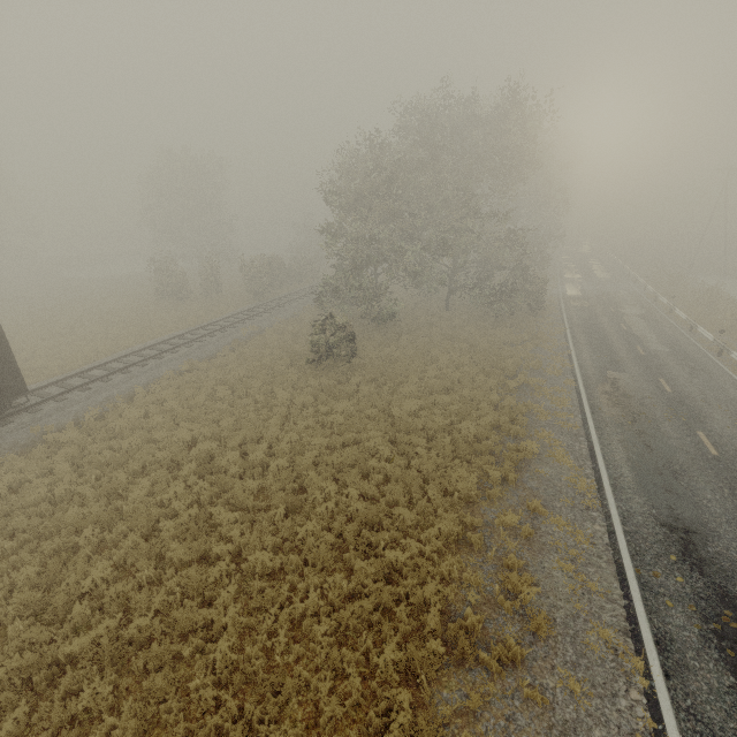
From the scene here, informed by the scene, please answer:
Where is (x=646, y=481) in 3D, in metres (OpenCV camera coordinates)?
(8.68, 3.54, 11.51)

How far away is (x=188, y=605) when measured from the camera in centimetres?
795

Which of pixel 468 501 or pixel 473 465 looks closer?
pixel 468 501

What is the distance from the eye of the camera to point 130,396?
17.2m

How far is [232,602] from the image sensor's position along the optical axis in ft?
26.2

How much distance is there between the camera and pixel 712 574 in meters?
8.59

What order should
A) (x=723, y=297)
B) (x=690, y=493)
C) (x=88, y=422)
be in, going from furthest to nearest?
(x=723, y=297), (x=88, y=422), (x=690, y=493)

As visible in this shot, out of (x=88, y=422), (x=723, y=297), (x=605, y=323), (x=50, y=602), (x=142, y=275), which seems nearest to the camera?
(x=50, y=602)

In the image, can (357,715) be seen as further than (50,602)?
No

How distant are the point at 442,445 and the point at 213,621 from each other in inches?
338

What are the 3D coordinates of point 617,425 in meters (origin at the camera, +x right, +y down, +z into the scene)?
(9.80, 2.24, 14.49)

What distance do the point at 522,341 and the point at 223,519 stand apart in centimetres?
2086

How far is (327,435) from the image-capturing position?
47.4 ft

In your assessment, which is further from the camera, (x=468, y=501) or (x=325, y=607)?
(x=468, y=501)

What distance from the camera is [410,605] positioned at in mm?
8430

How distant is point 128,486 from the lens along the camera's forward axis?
11.5 meters

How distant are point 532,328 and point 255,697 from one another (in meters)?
25.1

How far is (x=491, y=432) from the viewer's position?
14.3 meters

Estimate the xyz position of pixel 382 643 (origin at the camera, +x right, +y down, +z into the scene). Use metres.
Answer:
(0.30, 5.74, 7.70)

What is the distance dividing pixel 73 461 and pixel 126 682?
882 cm

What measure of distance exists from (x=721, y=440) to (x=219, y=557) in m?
17.3

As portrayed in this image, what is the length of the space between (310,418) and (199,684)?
9077 millimetres
